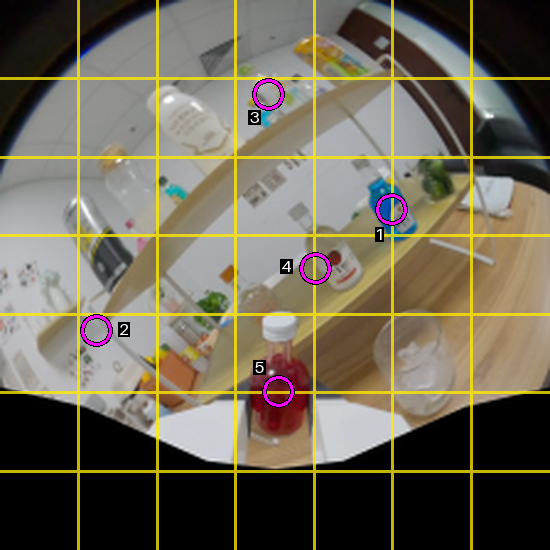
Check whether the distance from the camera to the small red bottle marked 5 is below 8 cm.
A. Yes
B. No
B
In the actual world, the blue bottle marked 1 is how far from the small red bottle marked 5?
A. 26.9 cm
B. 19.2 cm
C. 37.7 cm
B
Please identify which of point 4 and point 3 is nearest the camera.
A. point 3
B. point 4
A
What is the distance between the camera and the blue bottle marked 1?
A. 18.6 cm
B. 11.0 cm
A
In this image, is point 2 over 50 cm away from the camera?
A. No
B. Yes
B
